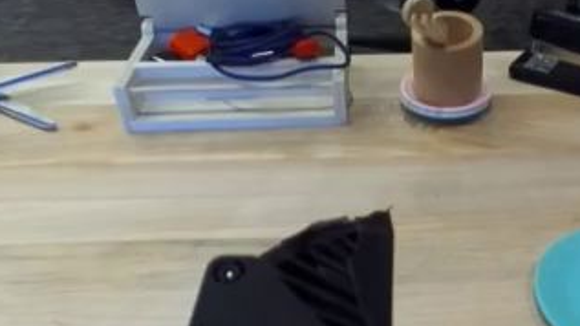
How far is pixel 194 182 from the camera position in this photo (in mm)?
514

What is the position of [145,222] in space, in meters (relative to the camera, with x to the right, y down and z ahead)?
(-0.098, 0.041, 0.481)

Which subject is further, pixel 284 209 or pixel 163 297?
pixel 284 209

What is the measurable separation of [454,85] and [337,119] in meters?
0.101

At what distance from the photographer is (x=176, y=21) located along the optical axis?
0.648m

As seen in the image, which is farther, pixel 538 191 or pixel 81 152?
pixel 81 152

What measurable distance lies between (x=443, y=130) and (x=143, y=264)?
9.96 inches

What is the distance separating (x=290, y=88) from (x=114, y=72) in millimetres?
209

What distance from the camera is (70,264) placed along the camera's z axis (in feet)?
1.490

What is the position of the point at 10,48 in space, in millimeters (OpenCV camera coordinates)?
(-1119, -463, 2936)

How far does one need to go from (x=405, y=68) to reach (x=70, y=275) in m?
0.348

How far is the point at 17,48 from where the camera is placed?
2.930 metres

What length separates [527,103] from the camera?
0.557 metres

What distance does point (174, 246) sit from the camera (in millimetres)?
457

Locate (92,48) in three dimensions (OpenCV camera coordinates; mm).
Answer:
(-782, -460, 2865)

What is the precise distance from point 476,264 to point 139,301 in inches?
8.16

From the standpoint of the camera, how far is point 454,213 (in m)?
0.450

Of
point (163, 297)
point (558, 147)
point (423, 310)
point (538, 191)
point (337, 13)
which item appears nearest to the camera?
point (423, 310)

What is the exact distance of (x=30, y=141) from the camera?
0.585 m

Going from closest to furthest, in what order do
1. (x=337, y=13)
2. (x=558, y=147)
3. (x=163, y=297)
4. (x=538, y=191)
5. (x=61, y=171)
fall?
(x=163, y=297) < (x=538, y=191) < (x=558, y=147) < (x=61, y=171) < (x=337, y=13)

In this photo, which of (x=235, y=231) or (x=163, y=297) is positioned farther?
(x=235, y=231)

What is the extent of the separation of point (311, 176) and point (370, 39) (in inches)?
80.53

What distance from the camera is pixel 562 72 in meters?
0.566
